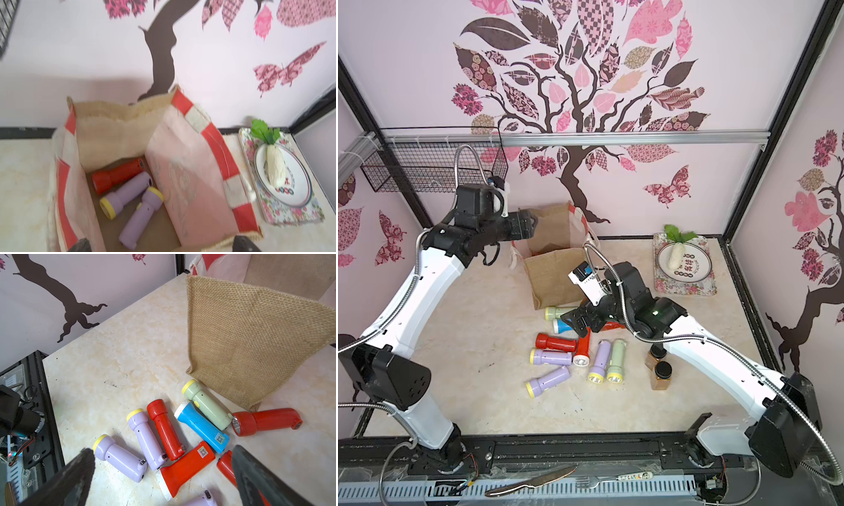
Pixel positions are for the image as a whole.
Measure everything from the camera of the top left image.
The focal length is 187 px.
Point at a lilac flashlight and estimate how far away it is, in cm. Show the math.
Position in the image: (126, 194)
Endpoints: (103, 211), (149, 176)
Size in pixels = √((149 − 103)² + (211 − 176)²) = 58 px
Real size ≈ 12.1 cm
Depth = focal length × real size / size in pixels = 187 × 12.1 / 58 = 39.0 cm
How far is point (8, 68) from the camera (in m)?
0.34
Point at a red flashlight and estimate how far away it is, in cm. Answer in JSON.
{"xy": [119, 175], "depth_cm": 41.5}
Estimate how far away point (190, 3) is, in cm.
32.6
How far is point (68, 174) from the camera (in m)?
0.22
